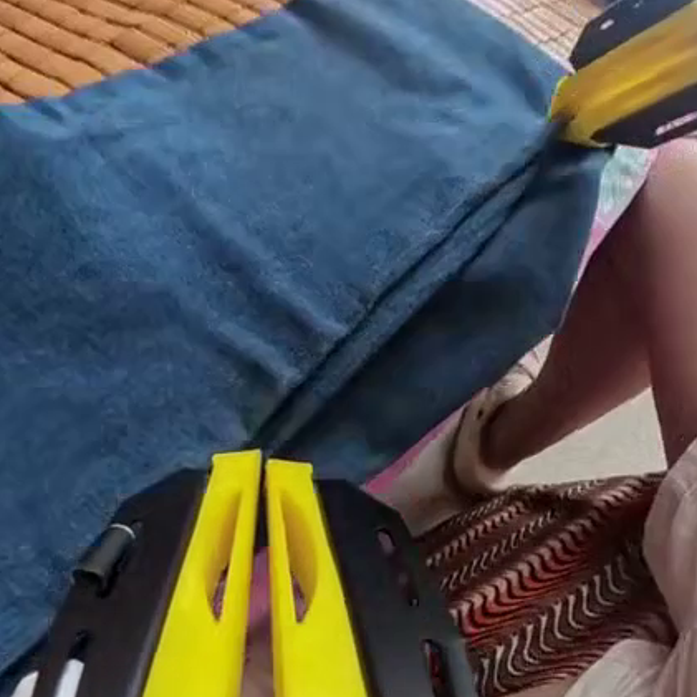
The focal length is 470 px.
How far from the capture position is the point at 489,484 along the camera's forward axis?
0.945m

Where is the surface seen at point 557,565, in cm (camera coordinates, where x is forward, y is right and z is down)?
(47.8, 25.2, 23.5)

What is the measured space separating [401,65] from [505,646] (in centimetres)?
53.2

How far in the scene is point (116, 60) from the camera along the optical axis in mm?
365

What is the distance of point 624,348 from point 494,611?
1.306 feet

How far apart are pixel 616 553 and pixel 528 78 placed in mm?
481

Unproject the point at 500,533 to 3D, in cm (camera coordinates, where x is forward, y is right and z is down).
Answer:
(67.5, 24.7, 27.6)

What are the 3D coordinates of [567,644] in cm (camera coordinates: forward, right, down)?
(33.5, 20.6, 24.4)

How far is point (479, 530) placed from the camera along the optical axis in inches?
29.44

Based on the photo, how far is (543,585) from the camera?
0.453 meters

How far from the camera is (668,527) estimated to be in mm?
313

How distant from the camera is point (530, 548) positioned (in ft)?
1.856

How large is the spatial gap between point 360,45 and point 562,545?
57.8 centimetres

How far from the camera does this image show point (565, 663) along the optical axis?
312 mm

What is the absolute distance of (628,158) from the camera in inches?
19.42

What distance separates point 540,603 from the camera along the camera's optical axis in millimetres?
420

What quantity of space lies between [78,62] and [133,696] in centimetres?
51.0
